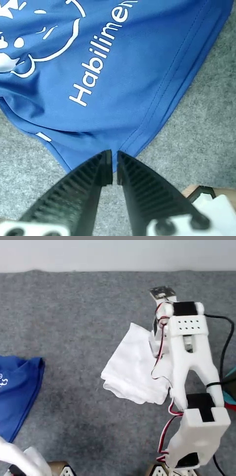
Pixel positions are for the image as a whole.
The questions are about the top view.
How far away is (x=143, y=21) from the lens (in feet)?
0.637

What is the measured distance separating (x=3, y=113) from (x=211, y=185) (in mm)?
232

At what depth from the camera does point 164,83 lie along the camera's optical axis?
20.8 cm

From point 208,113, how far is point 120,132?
0.288ft

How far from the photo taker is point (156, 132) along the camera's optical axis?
0.220m

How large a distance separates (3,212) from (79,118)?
160 millimetres

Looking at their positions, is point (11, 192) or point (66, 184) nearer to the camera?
point (66, 184)

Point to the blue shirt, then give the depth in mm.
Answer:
(114,74), 214 mm

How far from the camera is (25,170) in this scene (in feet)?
0.848

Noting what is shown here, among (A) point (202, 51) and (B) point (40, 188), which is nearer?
(A) point (202, 51)

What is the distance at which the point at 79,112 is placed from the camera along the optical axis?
0.750 feet

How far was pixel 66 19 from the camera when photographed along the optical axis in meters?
0.209

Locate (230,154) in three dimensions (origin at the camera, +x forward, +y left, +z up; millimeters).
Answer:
(215, -110, -35)

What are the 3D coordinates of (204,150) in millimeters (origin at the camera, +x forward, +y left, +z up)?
(218, -85, -32)

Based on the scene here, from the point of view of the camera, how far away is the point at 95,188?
0.105 meters

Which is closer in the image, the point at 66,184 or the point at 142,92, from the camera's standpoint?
the point at 66,184

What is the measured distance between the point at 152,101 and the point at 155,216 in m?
0.146

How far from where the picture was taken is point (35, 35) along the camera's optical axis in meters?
0.213
